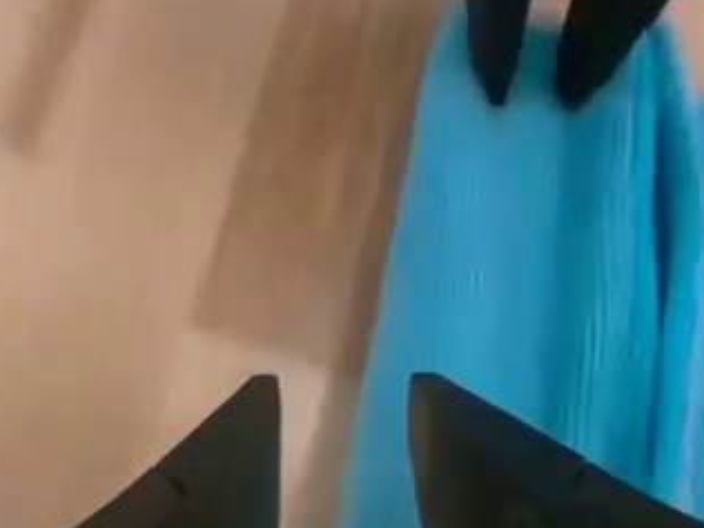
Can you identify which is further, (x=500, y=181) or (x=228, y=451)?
(x=500, y=181)

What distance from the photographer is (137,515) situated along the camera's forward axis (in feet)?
0.202

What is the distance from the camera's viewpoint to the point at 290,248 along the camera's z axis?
0.547ft

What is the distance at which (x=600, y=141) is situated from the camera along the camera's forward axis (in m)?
0.183

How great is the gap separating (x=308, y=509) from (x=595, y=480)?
9.0 cm

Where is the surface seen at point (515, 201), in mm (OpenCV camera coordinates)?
(38, -15, 178)

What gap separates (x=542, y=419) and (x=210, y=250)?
8.2 cm

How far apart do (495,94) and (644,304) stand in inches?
2.36

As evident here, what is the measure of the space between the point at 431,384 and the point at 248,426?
0.029m

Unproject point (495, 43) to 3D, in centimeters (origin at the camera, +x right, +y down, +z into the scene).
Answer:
(3.2, -4.9, 16.7)

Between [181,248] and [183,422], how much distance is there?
0.125 ft

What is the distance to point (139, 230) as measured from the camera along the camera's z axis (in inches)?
6.15

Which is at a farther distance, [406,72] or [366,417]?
[406,72]

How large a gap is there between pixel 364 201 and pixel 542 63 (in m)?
0.059

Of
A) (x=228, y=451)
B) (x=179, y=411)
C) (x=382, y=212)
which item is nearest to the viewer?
(x=228, y=451)

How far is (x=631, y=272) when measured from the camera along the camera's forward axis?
0.569 ft

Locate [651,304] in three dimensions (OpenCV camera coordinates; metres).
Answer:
(0.068, 0.009, 0.174)

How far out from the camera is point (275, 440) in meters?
0.087

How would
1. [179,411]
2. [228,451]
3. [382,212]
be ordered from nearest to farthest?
[228,451], [179,411], [382,212]

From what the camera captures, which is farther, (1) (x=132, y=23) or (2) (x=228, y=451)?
(1) (x=132, y=23)

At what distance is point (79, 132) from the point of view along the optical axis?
158 mm

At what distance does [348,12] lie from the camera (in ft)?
0.625

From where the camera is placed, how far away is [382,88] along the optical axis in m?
0.187
